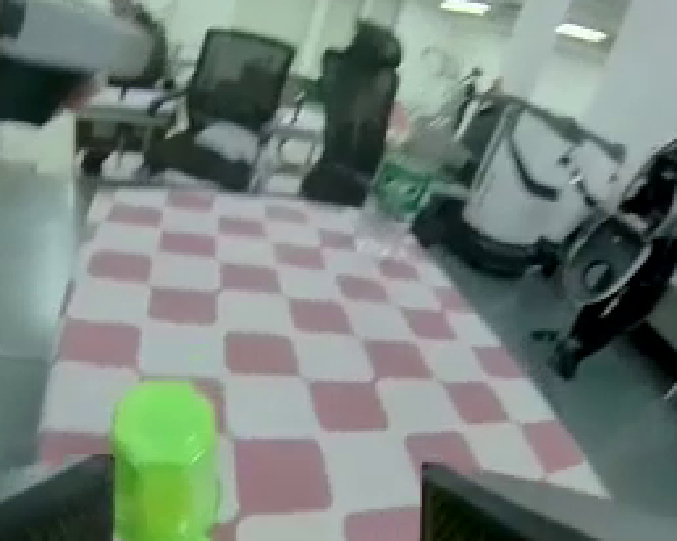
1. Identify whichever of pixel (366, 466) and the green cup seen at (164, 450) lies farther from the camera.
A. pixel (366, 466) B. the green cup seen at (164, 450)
A
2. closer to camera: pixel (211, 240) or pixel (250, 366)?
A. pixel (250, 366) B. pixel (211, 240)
A
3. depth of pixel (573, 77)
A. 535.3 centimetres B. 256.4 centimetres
A
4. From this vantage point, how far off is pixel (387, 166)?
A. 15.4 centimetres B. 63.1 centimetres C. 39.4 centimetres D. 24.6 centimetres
B
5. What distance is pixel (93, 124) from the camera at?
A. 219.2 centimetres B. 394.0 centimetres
A
